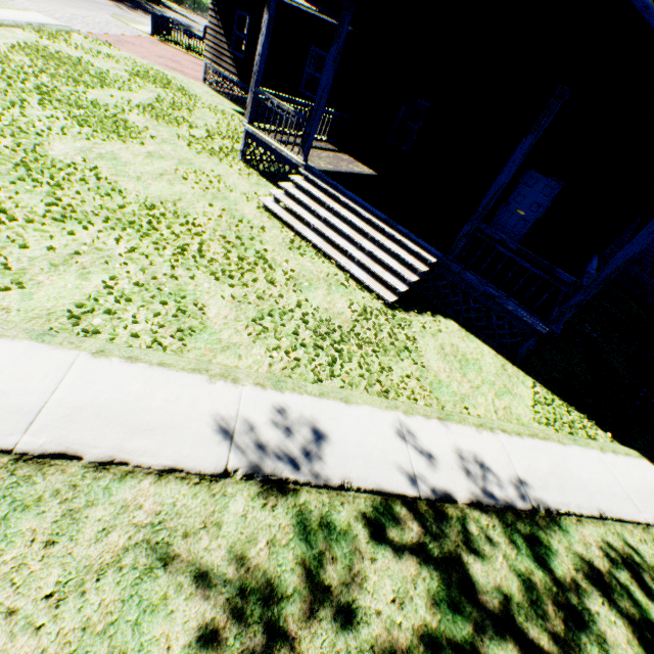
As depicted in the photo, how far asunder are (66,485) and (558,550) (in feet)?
17.4

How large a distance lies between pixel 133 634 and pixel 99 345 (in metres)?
2.73

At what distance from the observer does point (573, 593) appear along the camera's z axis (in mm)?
3633

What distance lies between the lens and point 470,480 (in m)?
4.27

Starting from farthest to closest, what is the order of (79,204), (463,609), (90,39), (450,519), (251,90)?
(90,39)
(251,90)
(79,204)
(450,519)
(463,609)

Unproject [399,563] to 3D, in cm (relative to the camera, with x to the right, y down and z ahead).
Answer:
(70, 231, 319)

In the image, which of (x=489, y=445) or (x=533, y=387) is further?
(x=533, y=387)

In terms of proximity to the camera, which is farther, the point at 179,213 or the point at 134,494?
the point at 179,213

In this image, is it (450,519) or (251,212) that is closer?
(450,519)

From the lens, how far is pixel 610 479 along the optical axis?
534 cm

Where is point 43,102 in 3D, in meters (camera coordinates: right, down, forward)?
(-7.04, -5.57, 8.12)

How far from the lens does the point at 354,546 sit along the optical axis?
10.4 ft

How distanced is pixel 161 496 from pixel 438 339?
5.61 m

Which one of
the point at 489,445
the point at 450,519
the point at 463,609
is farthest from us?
the point at 489,445

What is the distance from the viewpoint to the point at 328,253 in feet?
24.8

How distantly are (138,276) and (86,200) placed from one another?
2322 mm

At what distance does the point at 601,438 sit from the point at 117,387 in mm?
8185

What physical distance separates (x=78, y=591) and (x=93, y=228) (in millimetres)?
5139

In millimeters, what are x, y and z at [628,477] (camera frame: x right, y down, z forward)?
(5137, 2564, 5562)

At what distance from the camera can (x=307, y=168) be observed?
898cm

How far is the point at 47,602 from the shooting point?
2.20 metres

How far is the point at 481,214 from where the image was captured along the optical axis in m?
6.76

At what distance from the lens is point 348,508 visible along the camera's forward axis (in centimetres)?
341
